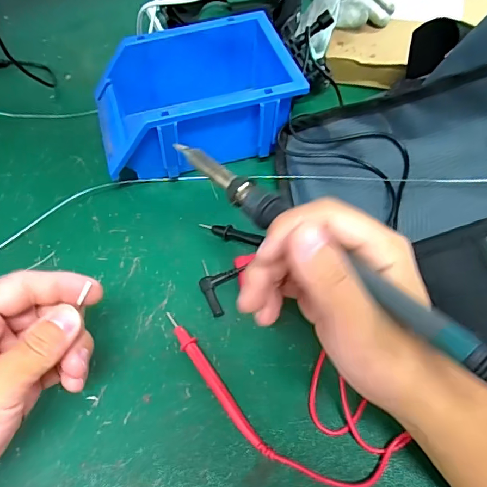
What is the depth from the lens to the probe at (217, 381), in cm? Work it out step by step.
Edge pixels: (166, 313), (267, 457)
Real size across the line of sight ≈ 12.7 cm
Size in pixels = √((267 − 166)² + (457 − 313)²) = 176 px
Focal length ≈ 430 px
Depth = focal length × real size ÷ size in pixels = 430 × 12.7 ÷ 176 = 31.0 cm
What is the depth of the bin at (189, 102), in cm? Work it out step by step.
Edge pixels: (98, 119), (305, 77)
Real size across the line of sight ≈ 20.3 cm
Size in pixels = √((305 − 98)² + (119 − 77)²) = 211 px
Depth = focal length × real size ÷ size in pixels = 430 × 20.3 ÷ 211 = 41.4 cm
